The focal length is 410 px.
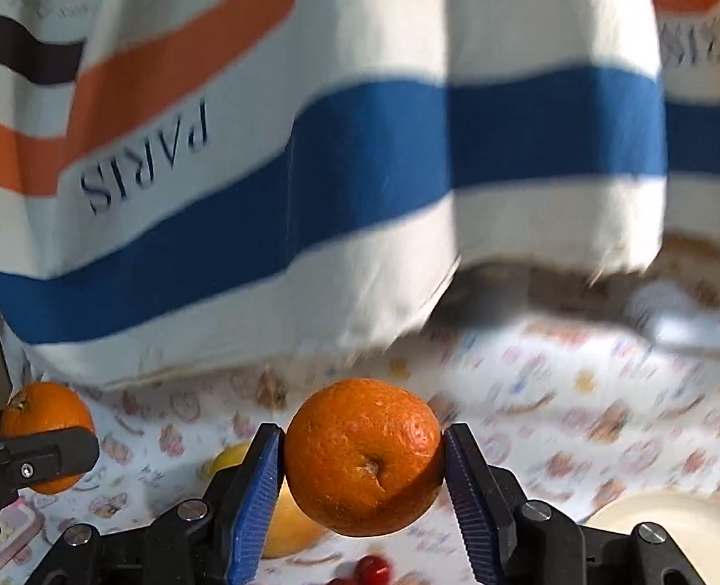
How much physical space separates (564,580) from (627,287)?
1.134 feet

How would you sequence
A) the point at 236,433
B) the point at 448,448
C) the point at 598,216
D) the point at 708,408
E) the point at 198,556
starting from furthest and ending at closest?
the point at 236,433, the point at 708,408, the point at 598,216, the point at 448,448, the point at 198,556

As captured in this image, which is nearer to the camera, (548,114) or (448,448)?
(448,448)

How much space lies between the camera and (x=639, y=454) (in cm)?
24.3

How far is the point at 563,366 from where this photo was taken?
24.6 cm

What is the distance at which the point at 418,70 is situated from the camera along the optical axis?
0.549 feet

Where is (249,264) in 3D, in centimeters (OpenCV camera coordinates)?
(-6.3, -1.6, 22.7)

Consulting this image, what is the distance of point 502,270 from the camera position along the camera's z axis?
26.4 centimetres

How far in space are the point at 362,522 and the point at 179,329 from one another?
0.198m

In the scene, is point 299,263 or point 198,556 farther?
point 299,263

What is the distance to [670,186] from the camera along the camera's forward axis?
9.48 inches

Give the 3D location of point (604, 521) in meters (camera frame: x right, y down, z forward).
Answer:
(0.179, 0.162, 0.219)

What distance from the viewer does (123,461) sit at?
1.121ft

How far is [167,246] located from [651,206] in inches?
11.55

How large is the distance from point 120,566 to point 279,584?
8.29 inches

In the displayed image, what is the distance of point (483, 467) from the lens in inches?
3.62

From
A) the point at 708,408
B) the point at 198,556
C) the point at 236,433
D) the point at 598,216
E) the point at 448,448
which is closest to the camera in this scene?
the point at 198,556

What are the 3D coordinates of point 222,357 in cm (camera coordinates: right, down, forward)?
(-8.6, 4.0, 24.2)

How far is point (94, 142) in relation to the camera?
236 millimetres

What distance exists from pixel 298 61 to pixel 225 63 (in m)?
0.082

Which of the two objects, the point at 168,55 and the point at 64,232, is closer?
the point at 168,55

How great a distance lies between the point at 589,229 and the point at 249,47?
0.218 meters

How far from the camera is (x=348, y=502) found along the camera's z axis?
97 mm
